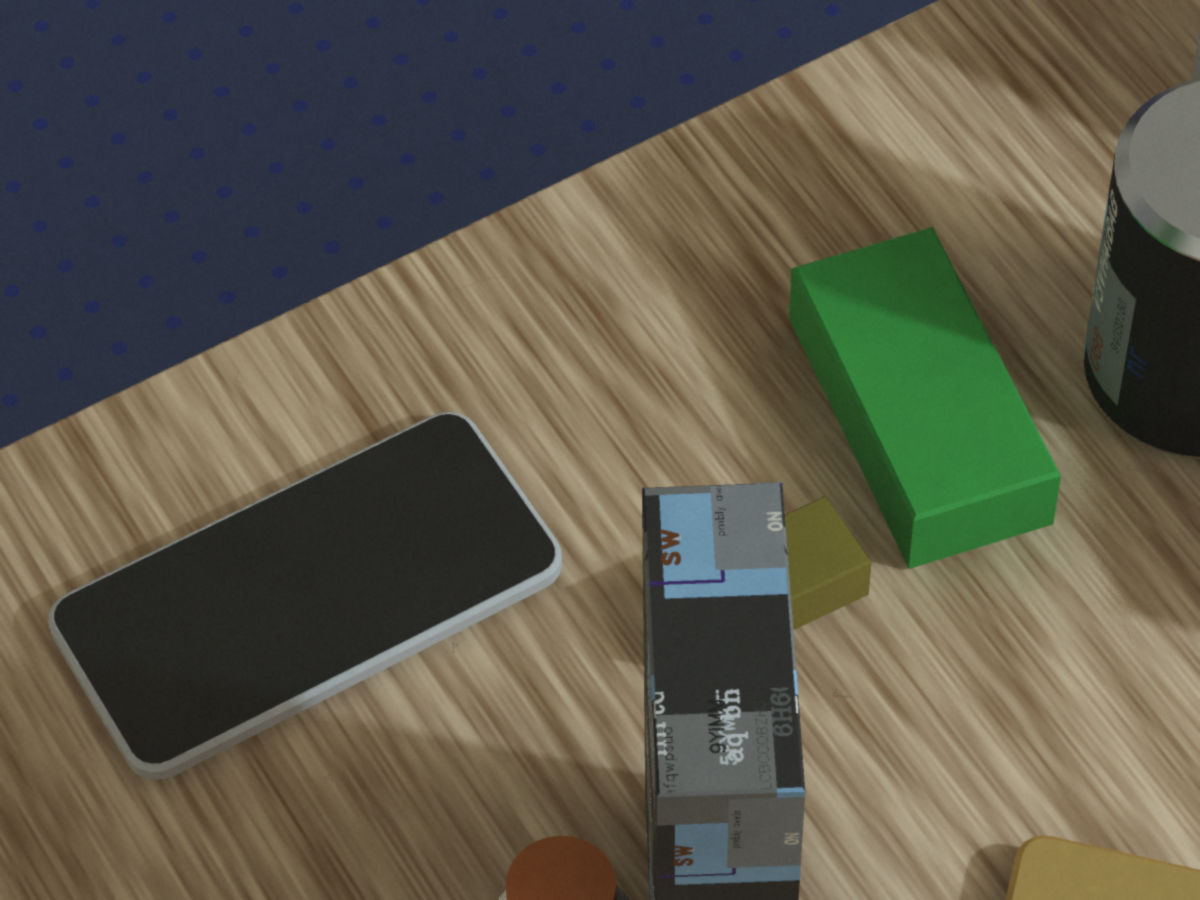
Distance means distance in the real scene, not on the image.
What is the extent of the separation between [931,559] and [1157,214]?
0.446 feet

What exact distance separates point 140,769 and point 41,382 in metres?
0.863

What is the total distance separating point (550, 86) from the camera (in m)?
2.068

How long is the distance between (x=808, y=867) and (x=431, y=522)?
167 millimetres

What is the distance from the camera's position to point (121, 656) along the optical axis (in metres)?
1.139

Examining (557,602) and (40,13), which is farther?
(40,13)

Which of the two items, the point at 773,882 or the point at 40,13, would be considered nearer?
the point at 773,882

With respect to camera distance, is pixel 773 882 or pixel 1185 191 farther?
pixel 1185 191

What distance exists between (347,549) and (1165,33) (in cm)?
35.4

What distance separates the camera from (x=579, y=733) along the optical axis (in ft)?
3.710

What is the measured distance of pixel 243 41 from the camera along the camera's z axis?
2090mm

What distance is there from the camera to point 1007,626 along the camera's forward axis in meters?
1.150

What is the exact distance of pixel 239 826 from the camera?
1114mm

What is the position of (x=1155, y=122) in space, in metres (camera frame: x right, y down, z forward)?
(0.170, -0.100, 1.123)

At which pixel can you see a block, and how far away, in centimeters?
(923, 397), 116.4 centimeters

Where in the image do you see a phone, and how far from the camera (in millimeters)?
(303, 594), 1151 millimeters

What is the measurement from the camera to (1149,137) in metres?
1.120

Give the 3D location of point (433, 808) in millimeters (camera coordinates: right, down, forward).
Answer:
(-51, 109, 1117)

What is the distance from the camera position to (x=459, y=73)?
2074mm
